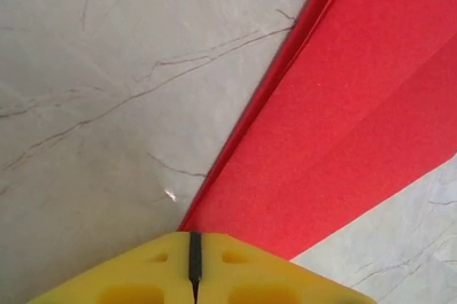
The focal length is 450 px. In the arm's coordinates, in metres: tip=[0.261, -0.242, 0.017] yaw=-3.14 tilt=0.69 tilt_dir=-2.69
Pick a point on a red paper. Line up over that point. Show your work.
Red paper: pixel (363, 103)
Going straight down, the gripper lands at: (187, 252)
Gap right in the picture ≈ 0.056 m
Gap up in the picture ≈ 0.025 m
Picture right, in the arm's axes = (cos(yaw), sin(yaw)) = (cos(-3.14), sin(-3.14)) = (-1.000, -0.002)
Picture up, in the arm's axes = (-sin(yaw), cos(yaw)) = (0.002, -1.000)
Move = gap right × picture right + gap up × picture up = 0.056 × (-1.000, -0.002) + 0.025 × (0.002, -1.000) = (-0.056, -0.025) m
Target = tip + move = (0.261, -0.242) + (-0.056, -0.025) = (0.205, -0.267) m
Length of the move = √((-0.056)² + (-0.025)²) = 0.061 m
Lined up already (within 0.02 m)? 0.061 ≥ 0.02, so no
